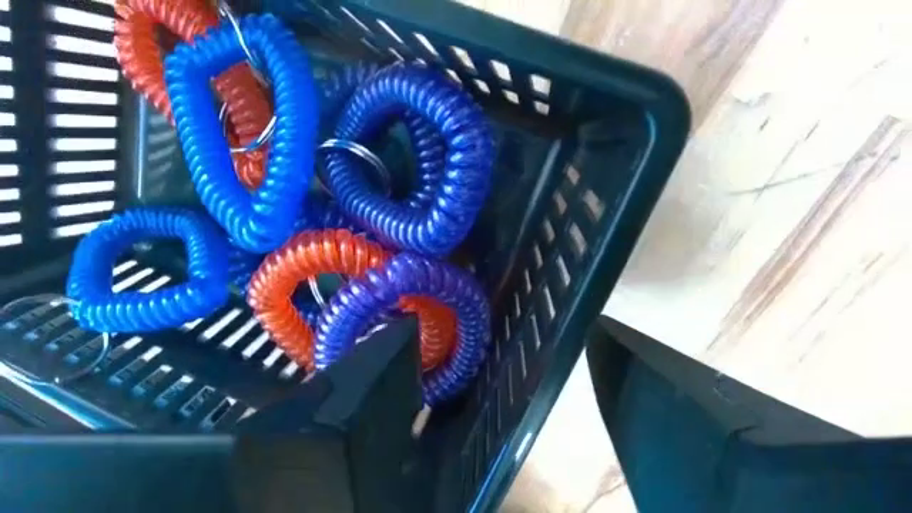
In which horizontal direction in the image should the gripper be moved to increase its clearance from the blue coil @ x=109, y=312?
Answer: right
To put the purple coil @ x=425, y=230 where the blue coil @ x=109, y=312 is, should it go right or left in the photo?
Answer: left
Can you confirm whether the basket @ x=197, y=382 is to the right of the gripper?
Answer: no
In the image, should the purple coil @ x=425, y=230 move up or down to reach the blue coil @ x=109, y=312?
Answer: down
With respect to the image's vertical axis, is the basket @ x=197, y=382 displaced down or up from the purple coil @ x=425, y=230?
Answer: down
